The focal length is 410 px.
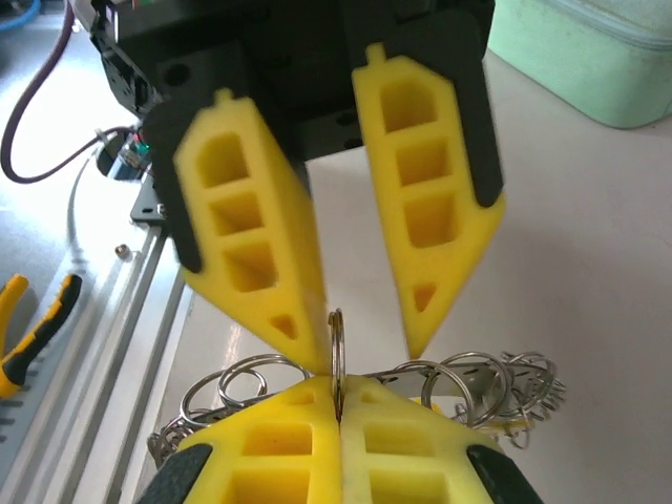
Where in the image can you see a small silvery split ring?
(337, 337)

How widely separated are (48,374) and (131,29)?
0.982 ft

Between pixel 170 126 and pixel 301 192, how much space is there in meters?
0.04

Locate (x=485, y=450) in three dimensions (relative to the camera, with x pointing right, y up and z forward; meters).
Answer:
(0.023, -0.030, 0.062)

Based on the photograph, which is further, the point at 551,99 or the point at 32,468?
the point at 551,99

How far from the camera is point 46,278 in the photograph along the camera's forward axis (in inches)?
13.73

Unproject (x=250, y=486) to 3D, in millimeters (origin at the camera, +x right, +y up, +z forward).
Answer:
(-12, -35, 60)

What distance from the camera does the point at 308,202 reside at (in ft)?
0.44

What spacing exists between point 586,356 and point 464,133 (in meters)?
0.26

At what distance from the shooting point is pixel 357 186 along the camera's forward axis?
0.38 m

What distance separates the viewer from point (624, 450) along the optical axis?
244mm

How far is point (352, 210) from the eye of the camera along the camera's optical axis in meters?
0.36

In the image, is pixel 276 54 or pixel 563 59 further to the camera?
pixel 563 59

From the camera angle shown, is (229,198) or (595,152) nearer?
(229,198)

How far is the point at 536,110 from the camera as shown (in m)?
0.42

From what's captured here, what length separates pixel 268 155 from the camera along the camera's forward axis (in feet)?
0.30

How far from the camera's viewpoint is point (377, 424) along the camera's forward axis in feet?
0.23

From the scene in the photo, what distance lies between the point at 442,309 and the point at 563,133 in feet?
1.28
